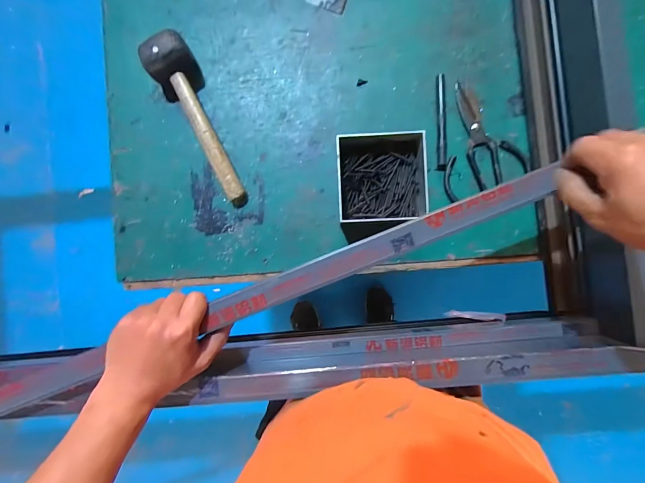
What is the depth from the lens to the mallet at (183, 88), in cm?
50.6
